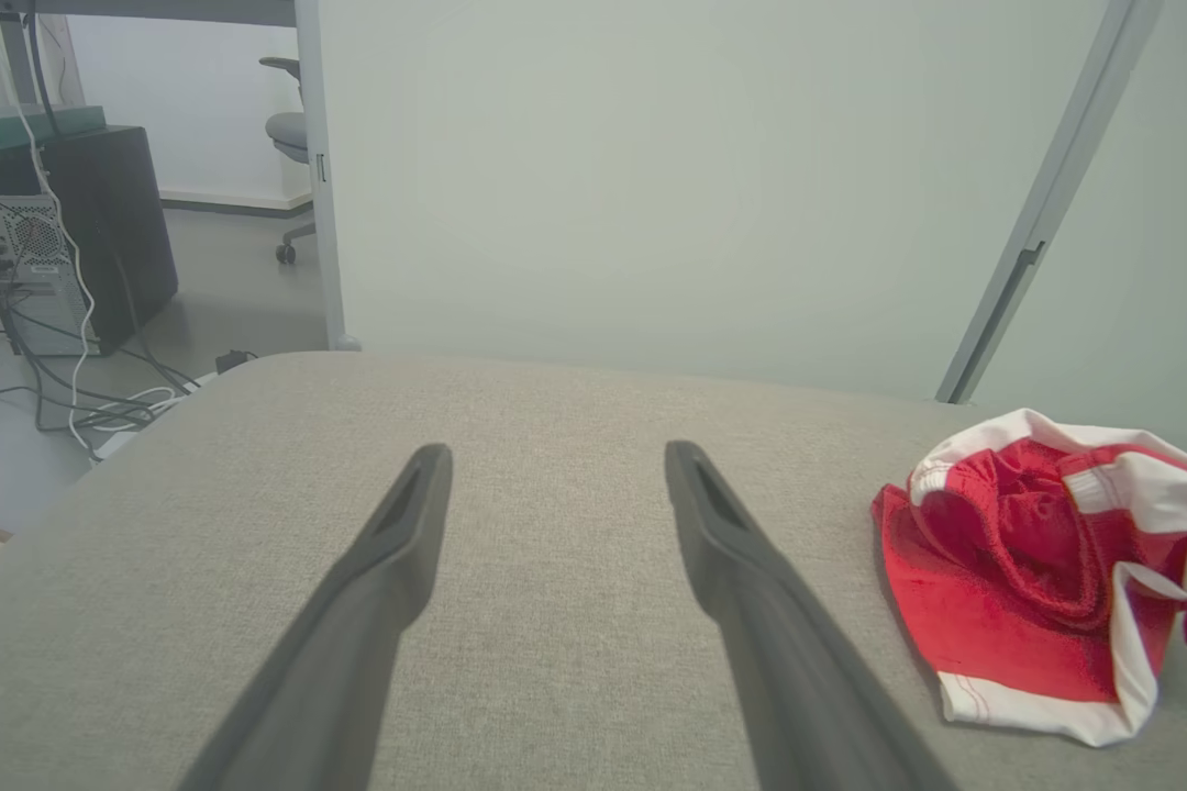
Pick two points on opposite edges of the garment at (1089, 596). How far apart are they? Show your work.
True span ≈ 15.8 cm
Edges: (1005, 414), (1147, 719)
Apparent span = √((1147 - 1005)² + (719 - 414)²) = 336 px
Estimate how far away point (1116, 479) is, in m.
0.246
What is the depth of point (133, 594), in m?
0.258
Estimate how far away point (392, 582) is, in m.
0.075
